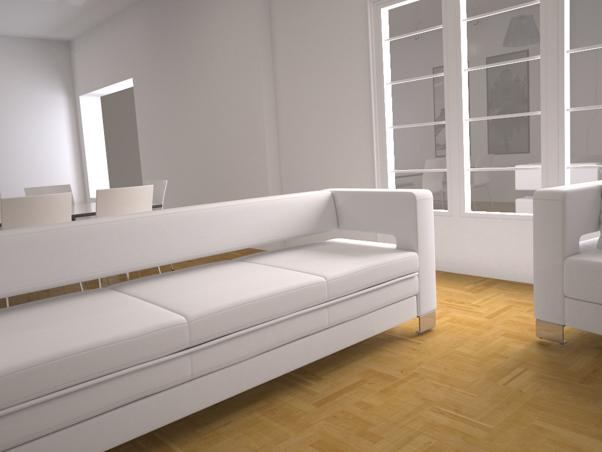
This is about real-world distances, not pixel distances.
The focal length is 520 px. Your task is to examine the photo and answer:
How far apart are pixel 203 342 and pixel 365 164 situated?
133 inches

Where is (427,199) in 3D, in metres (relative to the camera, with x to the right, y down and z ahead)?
(0.73, -0.09, 3.02)

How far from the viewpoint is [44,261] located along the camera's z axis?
2.22m

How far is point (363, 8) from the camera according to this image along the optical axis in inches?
193

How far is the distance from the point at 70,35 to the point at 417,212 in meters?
8.70

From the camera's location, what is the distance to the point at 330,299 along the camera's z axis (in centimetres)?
250

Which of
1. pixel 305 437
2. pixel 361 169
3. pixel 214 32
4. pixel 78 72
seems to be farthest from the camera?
pixel 78 72

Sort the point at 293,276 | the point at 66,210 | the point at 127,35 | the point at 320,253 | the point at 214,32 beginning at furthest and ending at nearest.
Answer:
the point at 127,35
the point at 214,32
the point at 66,210
the point at 320,253
the point at 293,276

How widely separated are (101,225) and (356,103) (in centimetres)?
328

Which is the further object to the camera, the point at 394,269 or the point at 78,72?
the point at 78,72

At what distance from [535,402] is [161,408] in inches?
60.5

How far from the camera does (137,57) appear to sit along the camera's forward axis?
7.95m

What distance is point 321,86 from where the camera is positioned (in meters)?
5.42

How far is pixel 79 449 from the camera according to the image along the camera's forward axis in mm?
1737

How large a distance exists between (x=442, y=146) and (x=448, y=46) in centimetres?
83

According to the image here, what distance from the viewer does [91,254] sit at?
2346mm

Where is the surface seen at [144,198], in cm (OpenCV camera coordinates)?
(-129, -14, 430)

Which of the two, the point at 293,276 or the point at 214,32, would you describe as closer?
the point at 293,276

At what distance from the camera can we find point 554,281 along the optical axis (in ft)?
8.96

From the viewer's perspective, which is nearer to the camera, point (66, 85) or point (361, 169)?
point (361, 169)

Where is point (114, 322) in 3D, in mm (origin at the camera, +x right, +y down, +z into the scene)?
(-692, 397, 1934)

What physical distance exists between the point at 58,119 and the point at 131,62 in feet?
8.76

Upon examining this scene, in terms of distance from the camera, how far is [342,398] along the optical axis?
235 cm
